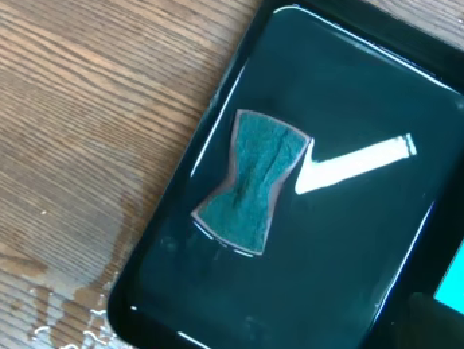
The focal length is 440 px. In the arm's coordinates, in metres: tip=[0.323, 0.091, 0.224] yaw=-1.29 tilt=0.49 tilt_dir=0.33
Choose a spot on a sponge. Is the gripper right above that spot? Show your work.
Sponge: pixel (253, 179)
Where the gripper would land: (194, 218)
Error right in the picture ≈ 0.040 m
Error up in the picture ≈ 0.027 m
Picture right, in the arm's axes = (cos(yaw), sin(yaw)) = (cos(-1.29), sin(-1.29)) = (0.277, -0.961)
Picture up, in the arm's axes = (-sin(yaw), cos(yaw)) = (0.961, 0.277)
Move = error right × picture right + error up × picture up = 0.040 × (0.277, -0.961) + 0.027 × (0.961, 0.277) = (0.037, -0.031) m
New position = tip + move = (0.323, 0.091) + (0.037, -0.031) = (0.360, 0.060) m
Distance to move = √(0.037² + (-0.031)²) = 0.048 m
Lined up (within 0.02 m)? 0.048 ≥ 0.02, so no
